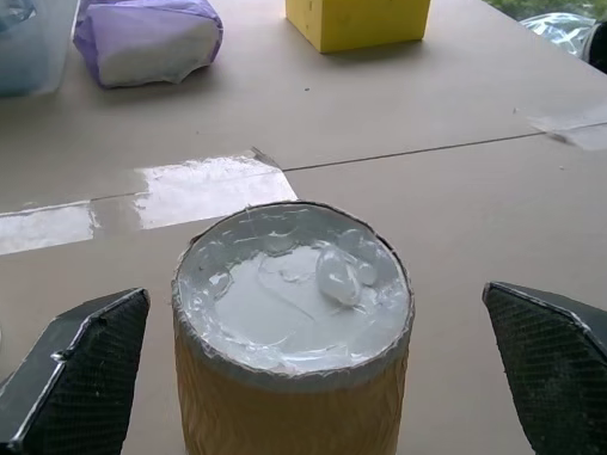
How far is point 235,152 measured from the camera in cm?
28.7

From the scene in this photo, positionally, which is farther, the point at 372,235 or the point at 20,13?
the point at 20,13

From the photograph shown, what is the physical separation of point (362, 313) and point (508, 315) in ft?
0.096

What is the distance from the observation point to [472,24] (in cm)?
45.6

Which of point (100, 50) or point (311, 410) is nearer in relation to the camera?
point (311, 410)

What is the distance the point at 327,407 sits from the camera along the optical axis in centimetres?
9.7

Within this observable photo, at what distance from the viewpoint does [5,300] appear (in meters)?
0.195

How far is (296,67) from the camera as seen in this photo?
0.381 meters

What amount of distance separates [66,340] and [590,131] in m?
0.341

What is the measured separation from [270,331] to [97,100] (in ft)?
0.968

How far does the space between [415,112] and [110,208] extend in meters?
0.208

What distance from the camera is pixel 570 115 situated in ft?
1.094

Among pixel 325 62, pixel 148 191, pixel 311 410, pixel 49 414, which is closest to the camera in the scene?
pixel 49 414

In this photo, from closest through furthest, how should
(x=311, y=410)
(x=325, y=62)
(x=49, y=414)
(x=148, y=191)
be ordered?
(x=49, y=414), (x=311, y=410), (x=148, y=191), (x=325, y=62)

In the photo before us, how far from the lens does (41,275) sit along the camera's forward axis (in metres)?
0.208

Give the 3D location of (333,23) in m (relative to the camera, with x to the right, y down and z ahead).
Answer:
(0.025, -0.167, 0.394)

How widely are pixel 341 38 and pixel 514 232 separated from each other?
24.3 cm

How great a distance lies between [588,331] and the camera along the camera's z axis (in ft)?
0.239

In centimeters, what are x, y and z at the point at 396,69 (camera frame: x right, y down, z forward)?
(7.3, -12.5, 38.4)

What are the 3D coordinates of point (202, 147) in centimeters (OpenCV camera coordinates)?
(-6.2, -4.9, 28.9)

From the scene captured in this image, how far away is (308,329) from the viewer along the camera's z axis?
0.101 meters

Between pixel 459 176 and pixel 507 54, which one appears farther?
pixel 507 54

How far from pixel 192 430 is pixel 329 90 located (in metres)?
0.286
